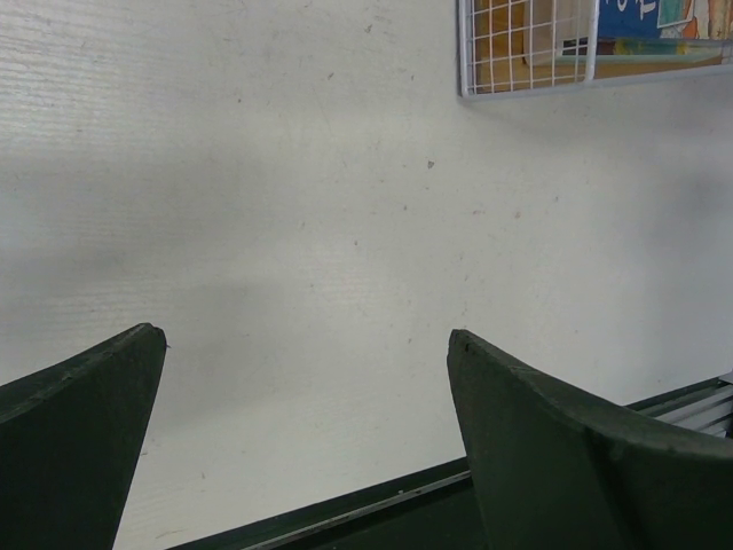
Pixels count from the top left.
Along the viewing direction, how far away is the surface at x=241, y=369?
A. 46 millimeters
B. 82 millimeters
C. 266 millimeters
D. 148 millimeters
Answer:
C
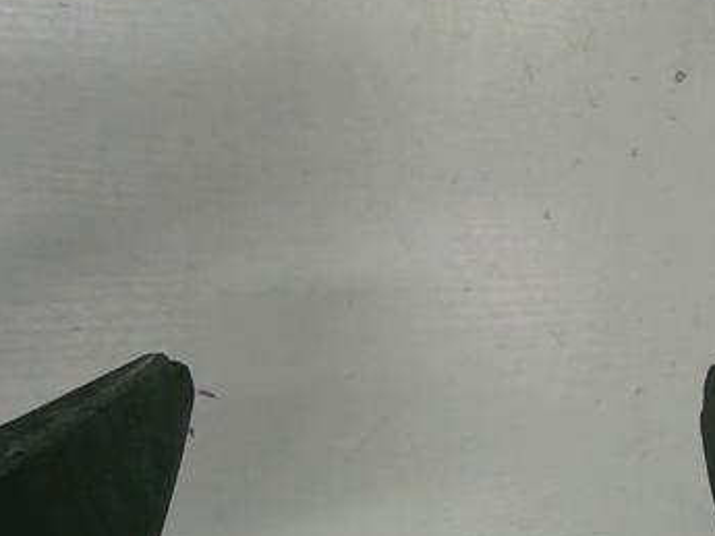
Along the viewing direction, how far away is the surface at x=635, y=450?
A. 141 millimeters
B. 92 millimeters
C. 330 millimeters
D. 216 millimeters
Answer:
C
